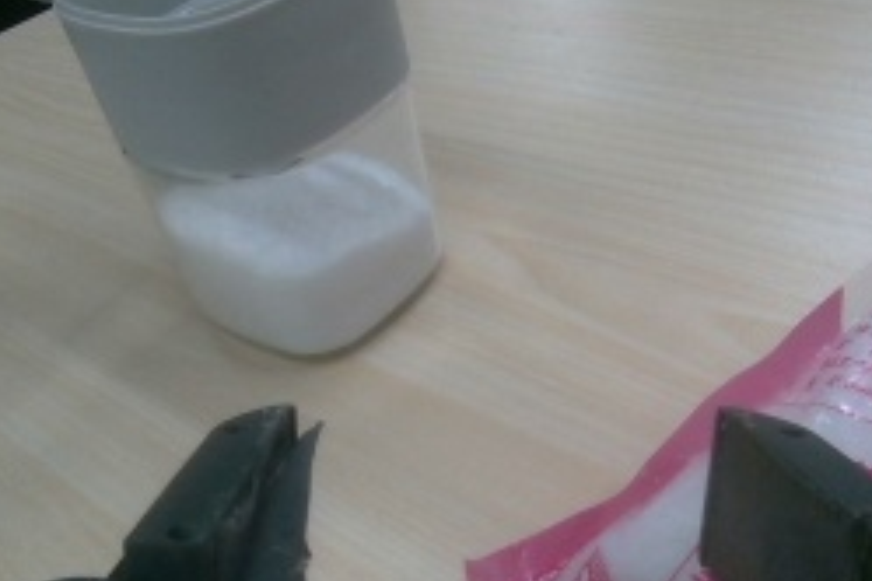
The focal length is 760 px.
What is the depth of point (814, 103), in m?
0.291
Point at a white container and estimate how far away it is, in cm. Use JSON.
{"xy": [246, 75], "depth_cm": 17.2}
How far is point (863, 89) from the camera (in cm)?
29.2
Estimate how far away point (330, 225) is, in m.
0.211
